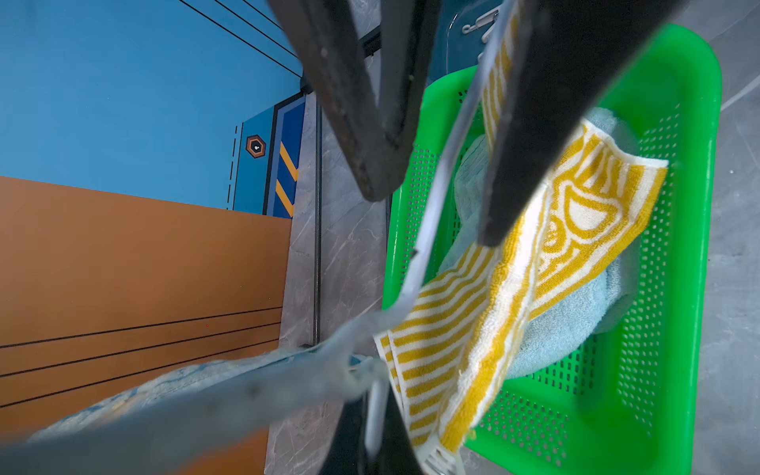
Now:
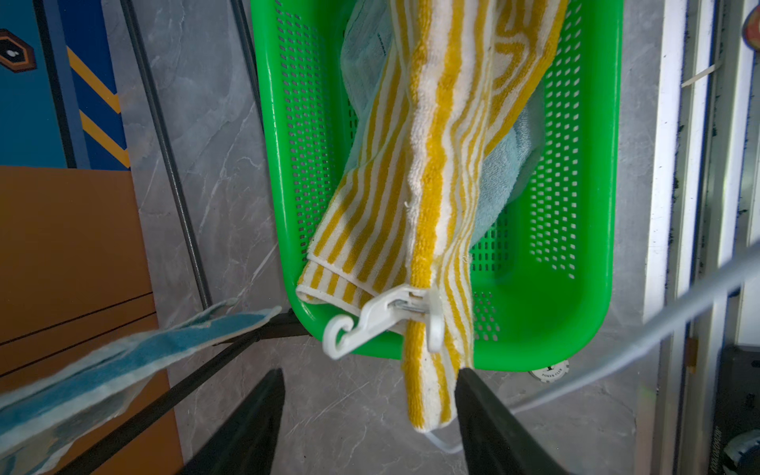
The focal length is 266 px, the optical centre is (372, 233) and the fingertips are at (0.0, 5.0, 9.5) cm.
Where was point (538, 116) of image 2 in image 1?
[631, 266]
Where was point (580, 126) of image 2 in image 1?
[665, 292]
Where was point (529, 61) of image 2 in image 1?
[621, 224]
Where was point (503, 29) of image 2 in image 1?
[599, 190]
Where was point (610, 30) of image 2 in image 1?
[697, 211]
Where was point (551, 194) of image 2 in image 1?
[639, 342]
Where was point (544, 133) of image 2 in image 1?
[637, 282]
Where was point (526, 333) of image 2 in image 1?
[594, 470]
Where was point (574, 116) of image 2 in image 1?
[661, 282]
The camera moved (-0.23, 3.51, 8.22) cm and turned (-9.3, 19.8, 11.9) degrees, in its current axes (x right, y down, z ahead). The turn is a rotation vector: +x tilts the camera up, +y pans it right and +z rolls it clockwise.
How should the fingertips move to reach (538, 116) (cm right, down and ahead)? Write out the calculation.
Match in image 1: (631, 266)
Lens distortion: small, but non-square pixels can throw off triangulation
Depth ~ 22.2 cm
Right of the camera ~ 13.9 cm
Down from the camera ~ -9.2 cm
From the fingertips = (right, down, depth) - fingertips = (13.9, -9.2, 22.2) - (0.0, 5.0, 9.5) = (13.9, -14.2, 12.7) cm
Is that point where the fingertips would close? no
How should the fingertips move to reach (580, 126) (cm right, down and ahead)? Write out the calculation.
Match in image 1: (665, 292)
Lens distortion: small, but non-square pixels can throw off triangulation
Depth ~ 18.1 cm
Right of the camera ~ 14.2 cm
Down from the camera ~ -6.8 cm
From the fingertips = (right, down, depth) - fingertips = (14.2, -6.8, 18.1) - (0.0, 5.0, 9.5) = (14.2, -11.8, 8.6) cm
Is that point where the fingertips would close? no
